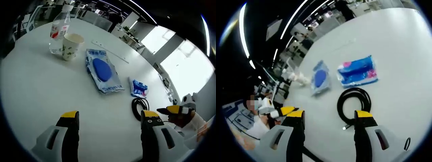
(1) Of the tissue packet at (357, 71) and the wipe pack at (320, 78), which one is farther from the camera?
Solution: the wipe pack
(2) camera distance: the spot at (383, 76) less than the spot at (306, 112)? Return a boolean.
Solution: true
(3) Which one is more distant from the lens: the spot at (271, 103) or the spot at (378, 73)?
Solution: the spot at (271, 103)
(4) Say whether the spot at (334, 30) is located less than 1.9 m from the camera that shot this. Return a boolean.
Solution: true
